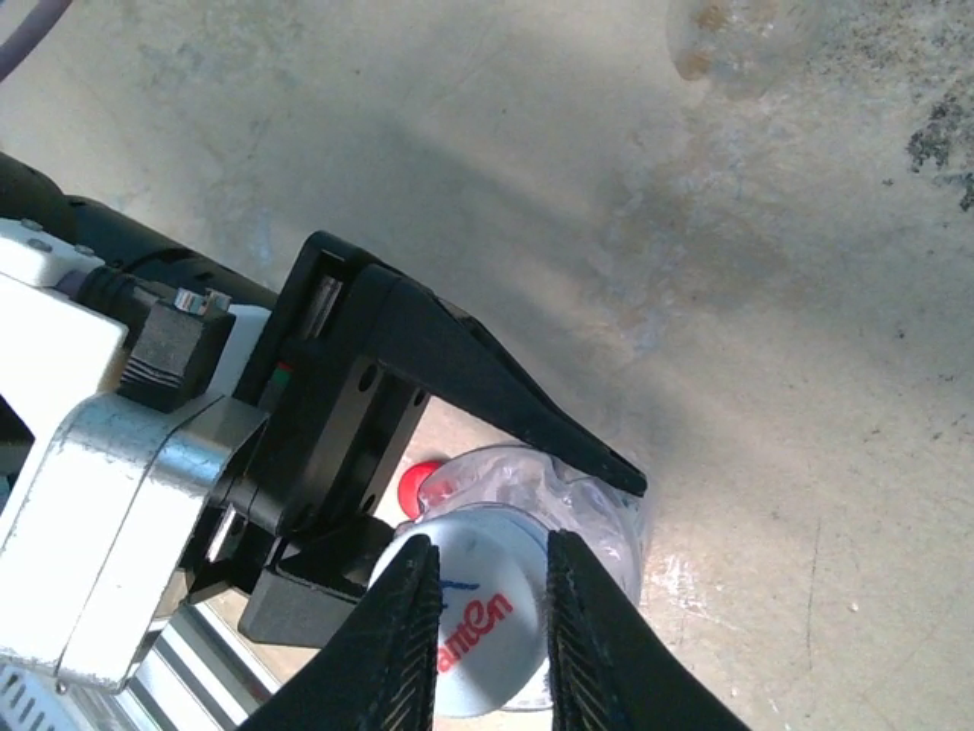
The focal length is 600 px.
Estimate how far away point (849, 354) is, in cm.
24.8
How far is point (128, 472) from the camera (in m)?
0.084
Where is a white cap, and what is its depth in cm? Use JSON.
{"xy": [492, 544], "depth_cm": 9.8}
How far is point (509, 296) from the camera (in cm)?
29.7
